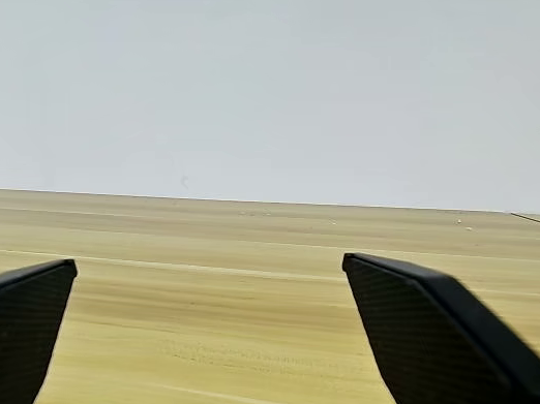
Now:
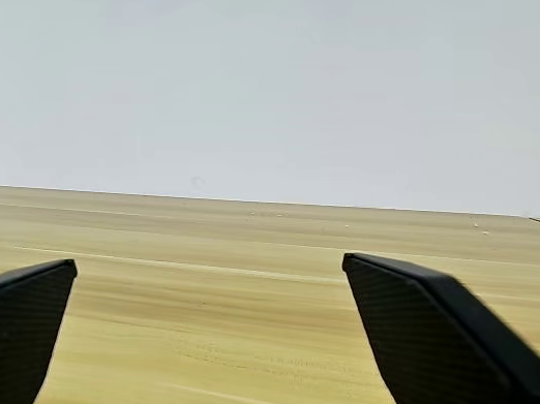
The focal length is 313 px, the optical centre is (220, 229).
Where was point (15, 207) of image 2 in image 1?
[1, 209]
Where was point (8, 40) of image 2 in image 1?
out of view
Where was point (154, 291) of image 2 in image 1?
[143, 292]
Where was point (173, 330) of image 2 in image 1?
[161, 330]
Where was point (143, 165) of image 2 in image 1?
[132, 166]
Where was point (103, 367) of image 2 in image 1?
[90, 369]
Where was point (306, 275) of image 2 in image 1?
[295, 273]
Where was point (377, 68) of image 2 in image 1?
[362, 68]
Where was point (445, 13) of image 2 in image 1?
[428, 13]
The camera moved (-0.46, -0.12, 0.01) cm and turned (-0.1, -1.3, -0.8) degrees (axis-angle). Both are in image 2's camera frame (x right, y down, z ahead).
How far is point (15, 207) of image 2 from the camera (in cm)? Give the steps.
Match in image 1: (1, 209)
Lens distortion: small
Corrected for the turn = (1, 209) rotated by (0.1, 1.3, 0.8) degrees = (12, 206)
Parallax in x = 12 - 15 = -3 px, too small to triangulate
Estimated depth ≈ 59.7 cm
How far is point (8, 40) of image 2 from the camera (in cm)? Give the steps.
Match in image 1: out of view, so can't triangulate
Estimated depth ≈ 66.3 cm
